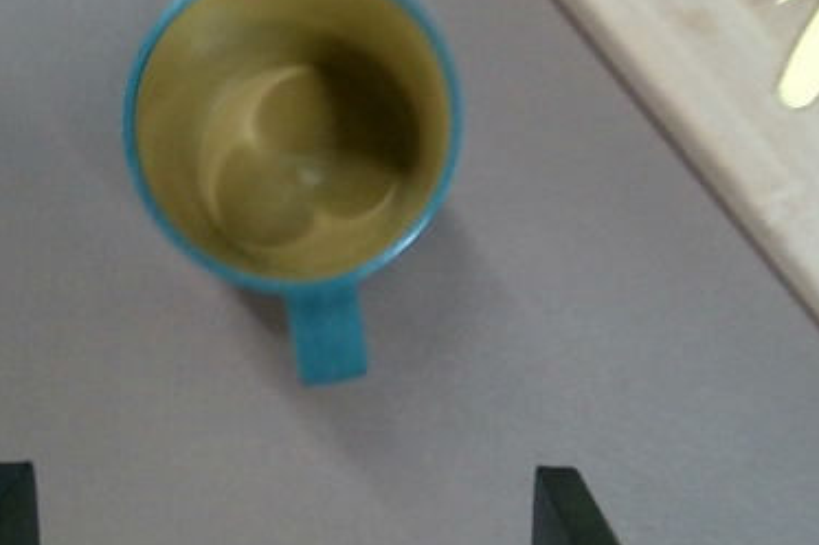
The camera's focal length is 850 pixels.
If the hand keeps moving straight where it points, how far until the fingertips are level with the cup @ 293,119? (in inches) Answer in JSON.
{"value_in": 5.7}
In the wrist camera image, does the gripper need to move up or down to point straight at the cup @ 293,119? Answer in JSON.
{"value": "up"}
